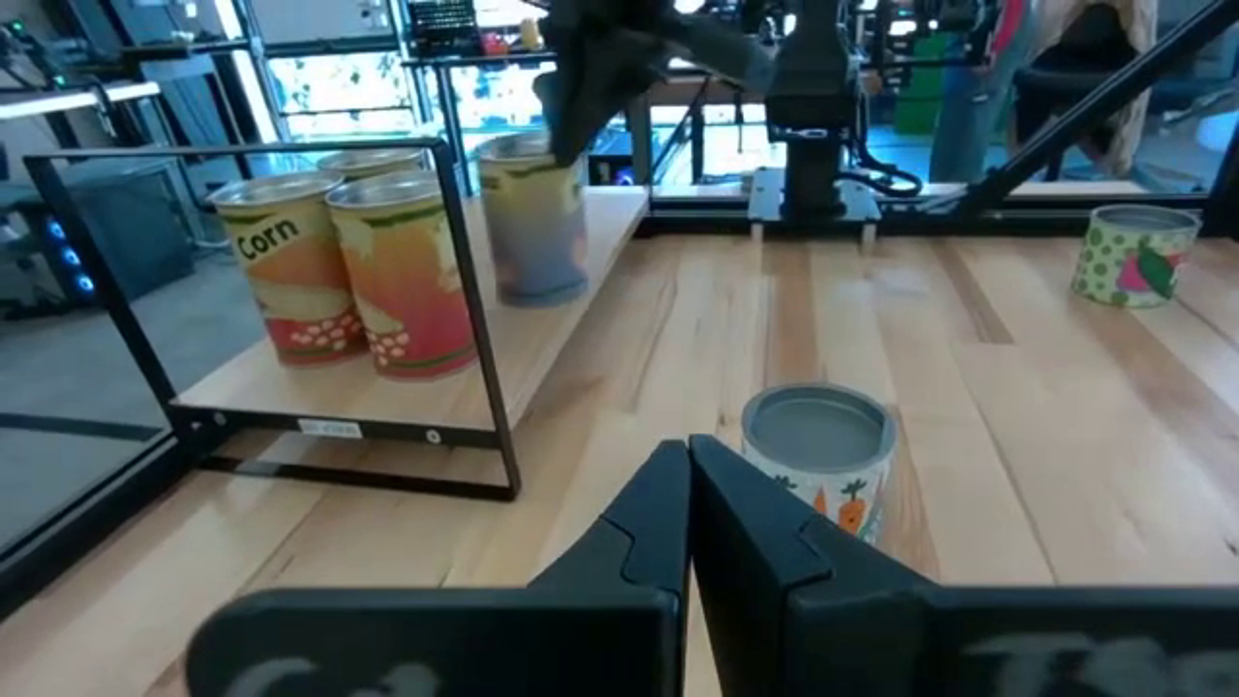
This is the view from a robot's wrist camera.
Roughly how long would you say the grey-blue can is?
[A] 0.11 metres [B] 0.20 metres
A
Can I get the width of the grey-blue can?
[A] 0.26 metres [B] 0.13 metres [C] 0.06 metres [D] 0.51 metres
C
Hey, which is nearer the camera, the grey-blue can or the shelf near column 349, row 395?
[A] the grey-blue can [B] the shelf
B
